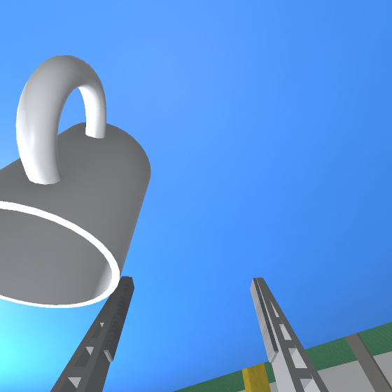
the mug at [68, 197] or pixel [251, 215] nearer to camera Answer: the mug at [68, 197]
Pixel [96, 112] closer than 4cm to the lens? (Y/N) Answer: N
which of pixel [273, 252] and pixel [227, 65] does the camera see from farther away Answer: pixel [273, 252]
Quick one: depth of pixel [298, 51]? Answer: 10.6cm
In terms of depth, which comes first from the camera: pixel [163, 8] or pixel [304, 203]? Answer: pixel [163, 8]
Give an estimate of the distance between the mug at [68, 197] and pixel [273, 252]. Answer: 19.6cm
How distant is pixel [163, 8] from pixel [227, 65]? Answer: 4.1cm
